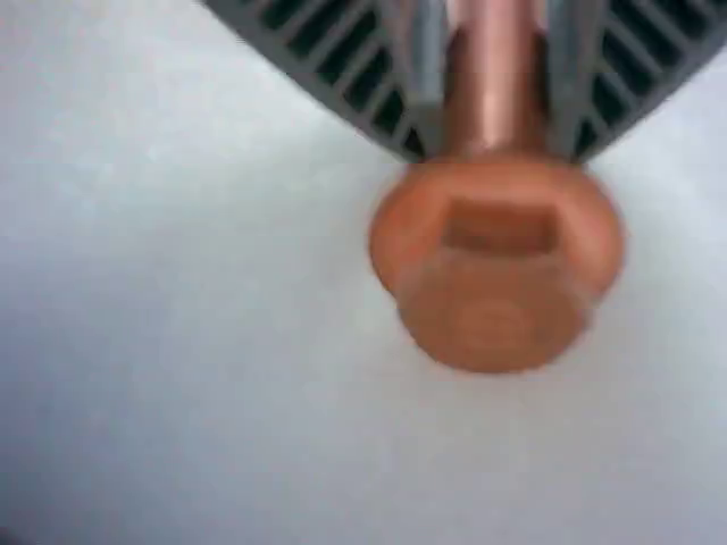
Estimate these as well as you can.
Question: Give me the range from the camera to the point at (x=147, y=81). Answer in cm.
Answer: 12.2 centimetres.

